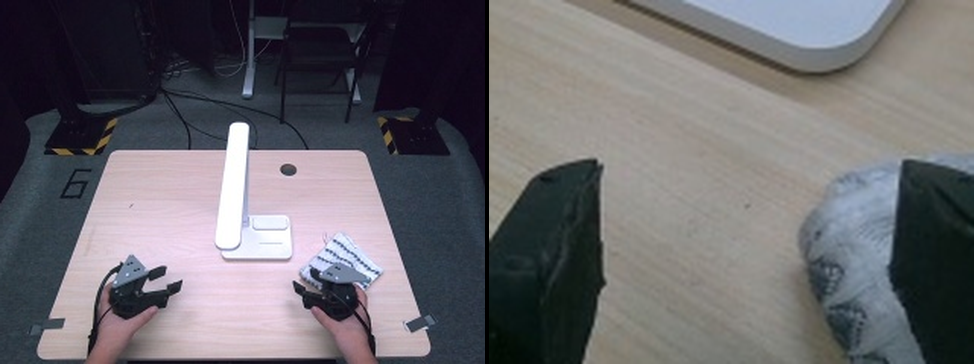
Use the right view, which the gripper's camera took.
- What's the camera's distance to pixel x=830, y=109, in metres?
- 0.169 m
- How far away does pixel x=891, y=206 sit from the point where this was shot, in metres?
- 0.130 m
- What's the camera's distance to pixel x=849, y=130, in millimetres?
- 164 mm
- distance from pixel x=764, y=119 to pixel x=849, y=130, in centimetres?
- 2.1 cm
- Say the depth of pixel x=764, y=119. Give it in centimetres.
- 16.8 cm
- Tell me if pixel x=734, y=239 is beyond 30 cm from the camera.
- no
